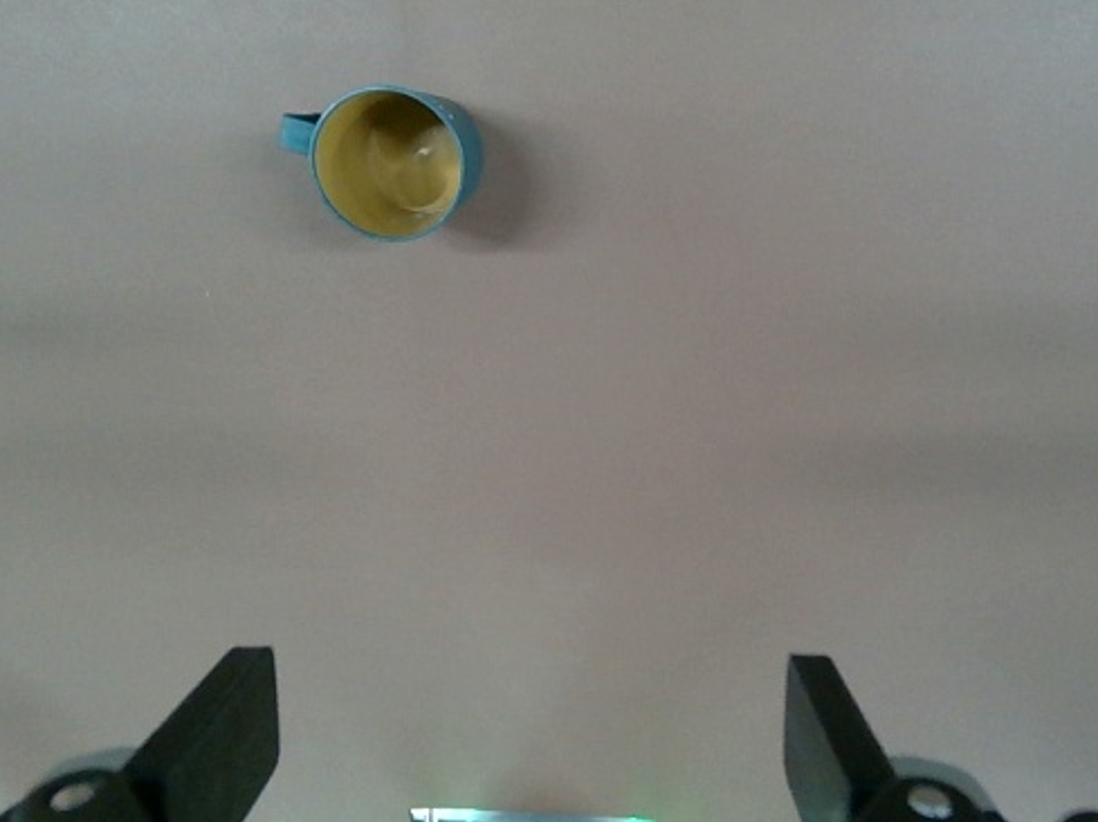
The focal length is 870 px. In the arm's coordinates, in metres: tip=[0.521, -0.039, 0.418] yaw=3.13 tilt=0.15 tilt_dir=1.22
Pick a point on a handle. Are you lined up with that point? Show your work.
Handle: pixel (299, 126)
Spot straight below the gripper: (604, 286)
Gap right in the image ≈ -0.164 m
Gap up in the image ≈ 0.103 m
Image right, in the arm's axes = (cos(yaw), sin(yaw)) = (cos(3.13), sin(3.13)) = (-1.000, 0.012)
Image up, in the arm's axes = (-sin(yaw), cos(yaw)) = (-0.012, -1.000)
Move = gap right × image right + gap up × image up = -0.164 × (-1.000, 0.012) + 0.103 × (-0.012, -1.000) = (0.163, -0.105) m
New position = tip + move = (0.521, -0.039) + (0.163, -0.105) = (0.684, -0.144) m
Length of the move = √(0.163² + (-0.105)²) = 0.194 m
Lined up (within 0.02 m)? 0.194 ≥ 0.02, so no
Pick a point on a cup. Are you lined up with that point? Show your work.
Cup: pixel (394, 151)
Spot straight below the gripper: (604, 286)
Gap right in the image ≈ -0.132 m
Gap up in the image ≈ 0.087 m
Image right, in the arm's axes = (cos(yaw), sin(yaw)) = (cos(3.13), sin(3.13)) = (-1.000, 0.012)
Image up, in the arm's axes = (-sin(yaw), cos(yaw)) = (-0.012, -1.000)
Move = gap right × image right + gap up × image up = -0.132 × (-1.000, 0.012) + 0.087 × (-0.012, -1.000) = (0.131, -0.089) m
New position = tip + move = (0.521, -0.039) + (0.131, -0.089) = (0.652, -0.128) m
Length of the move = √(0.131² + (-0.089)²) = 0.158 m
Lined up (within 0.02 m)? 0.158 ≥ 0.02, so no
